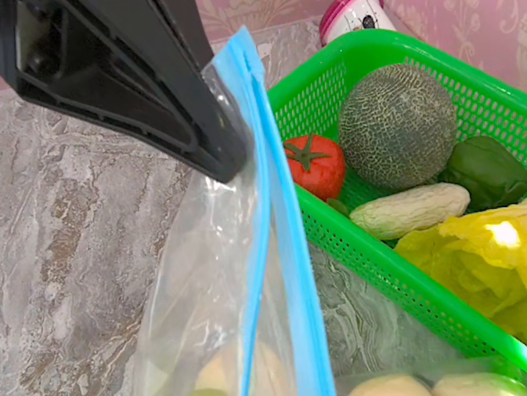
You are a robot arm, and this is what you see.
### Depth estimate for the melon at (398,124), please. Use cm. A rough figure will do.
~49 centimetres

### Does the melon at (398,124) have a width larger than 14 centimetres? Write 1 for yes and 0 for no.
0

